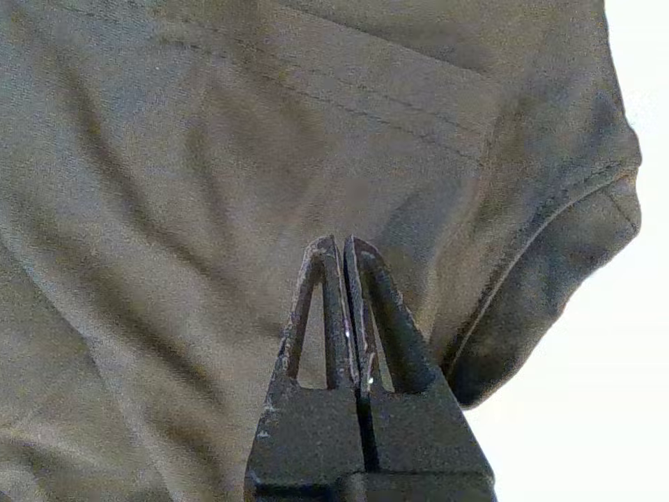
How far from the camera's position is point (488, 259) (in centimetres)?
15.8

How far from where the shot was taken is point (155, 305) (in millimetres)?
138

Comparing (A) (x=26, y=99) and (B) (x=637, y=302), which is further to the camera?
(B) (x=637, y=302)

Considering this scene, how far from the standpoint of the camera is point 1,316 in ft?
0.431

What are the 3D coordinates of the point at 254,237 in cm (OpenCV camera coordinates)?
(-2.6, -0.4, 14.1)

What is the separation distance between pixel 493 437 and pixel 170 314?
0.421 ft

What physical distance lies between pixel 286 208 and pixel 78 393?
0.303ft

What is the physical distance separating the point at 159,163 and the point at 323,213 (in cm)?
5.1

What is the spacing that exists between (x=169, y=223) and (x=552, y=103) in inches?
4.93

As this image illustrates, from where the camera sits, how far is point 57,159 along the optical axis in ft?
0.407

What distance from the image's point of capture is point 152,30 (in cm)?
12.4

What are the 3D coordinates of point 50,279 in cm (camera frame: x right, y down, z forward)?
(-8.6, 0.9, 12.9)

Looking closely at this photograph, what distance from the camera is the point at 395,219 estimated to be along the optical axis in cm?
14.1

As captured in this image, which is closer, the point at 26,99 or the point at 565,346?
the point at 26,99

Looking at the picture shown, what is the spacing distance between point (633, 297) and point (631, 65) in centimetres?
7.7

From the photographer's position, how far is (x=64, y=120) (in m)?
0.122

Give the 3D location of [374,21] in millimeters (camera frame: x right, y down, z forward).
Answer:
(11, -67, 132)

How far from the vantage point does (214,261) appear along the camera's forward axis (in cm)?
14.0

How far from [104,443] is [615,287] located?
0.611 ft

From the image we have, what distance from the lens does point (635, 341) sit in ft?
0.553
